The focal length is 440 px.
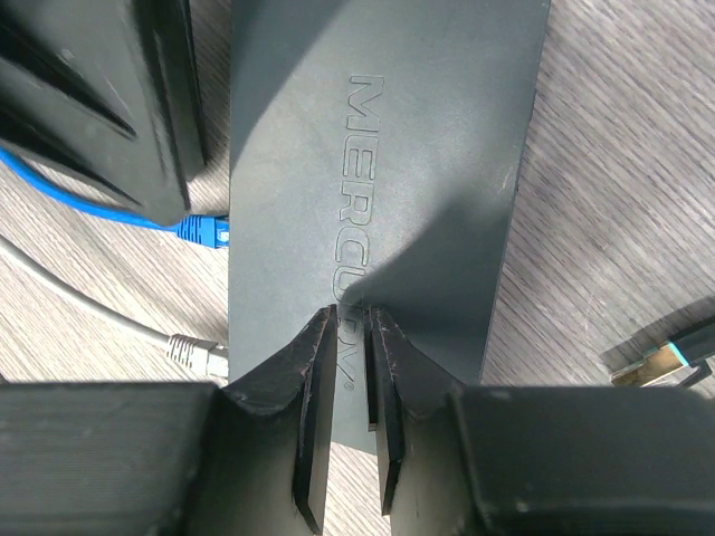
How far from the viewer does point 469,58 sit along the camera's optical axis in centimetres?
12.5

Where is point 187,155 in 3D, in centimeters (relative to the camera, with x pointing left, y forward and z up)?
(6.2, 15.7, 4.0)

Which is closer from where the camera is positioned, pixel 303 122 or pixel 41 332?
pixel 303 122

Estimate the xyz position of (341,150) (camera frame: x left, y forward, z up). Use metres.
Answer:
(0.006, 0.143, 0.038)

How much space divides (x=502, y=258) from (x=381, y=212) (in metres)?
0.04

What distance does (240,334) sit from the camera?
0.17 metres

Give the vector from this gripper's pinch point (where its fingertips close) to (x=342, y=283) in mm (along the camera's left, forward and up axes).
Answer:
(3, 4, 13)

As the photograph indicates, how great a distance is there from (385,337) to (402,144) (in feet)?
0.20

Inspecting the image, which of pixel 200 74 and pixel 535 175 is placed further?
pixel 200 74

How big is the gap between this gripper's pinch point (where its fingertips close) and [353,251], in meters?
0.02

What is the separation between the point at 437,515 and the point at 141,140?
0.14 meters

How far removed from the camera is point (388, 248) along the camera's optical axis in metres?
0.14

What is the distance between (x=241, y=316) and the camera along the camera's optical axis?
0.561 feet

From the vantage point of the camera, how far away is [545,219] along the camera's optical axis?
5.89 inches

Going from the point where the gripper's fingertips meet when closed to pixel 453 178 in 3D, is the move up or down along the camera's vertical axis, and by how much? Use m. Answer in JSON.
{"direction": "up", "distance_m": 0.045}

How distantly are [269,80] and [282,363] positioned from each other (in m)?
0.10

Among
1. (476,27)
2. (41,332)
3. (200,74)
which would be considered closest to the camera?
(476,27)

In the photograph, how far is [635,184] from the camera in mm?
138

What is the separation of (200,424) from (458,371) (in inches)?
4.77

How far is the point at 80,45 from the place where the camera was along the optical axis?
119mm

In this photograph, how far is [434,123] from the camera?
13.2 cm

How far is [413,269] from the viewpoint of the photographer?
14.4 cm

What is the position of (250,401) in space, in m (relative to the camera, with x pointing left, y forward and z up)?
(0.018, 0.072, -0.022)

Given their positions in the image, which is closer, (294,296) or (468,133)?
(468,133)

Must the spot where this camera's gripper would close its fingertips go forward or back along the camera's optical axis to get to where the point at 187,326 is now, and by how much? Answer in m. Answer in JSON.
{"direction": "forward", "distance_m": 0.068}

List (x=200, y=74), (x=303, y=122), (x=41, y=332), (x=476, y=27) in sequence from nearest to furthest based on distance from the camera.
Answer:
(x=476, y=27)
(x=303, y=122)
(x=200, y=74)
(x=41, y=332)

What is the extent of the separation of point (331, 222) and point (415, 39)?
0.204 feet
